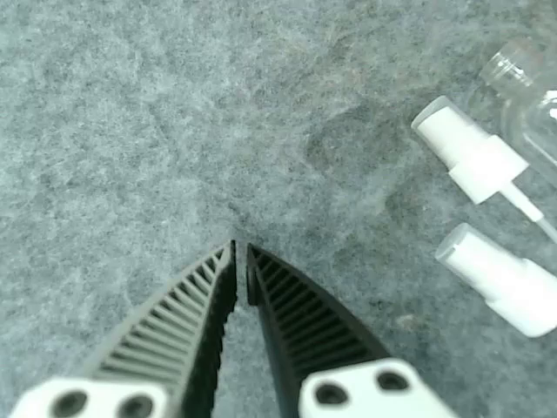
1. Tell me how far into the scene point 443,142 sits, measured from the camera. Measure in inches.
5.6
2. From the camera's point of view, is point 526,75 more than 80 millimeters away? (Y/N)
Y
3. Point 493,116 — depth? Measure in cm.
15.2
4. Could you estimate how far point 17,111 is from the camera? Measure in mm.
157
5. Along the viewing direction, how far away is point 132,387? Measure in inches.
2.8
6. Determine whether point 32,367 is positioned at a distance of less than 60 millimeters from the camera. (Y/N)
N
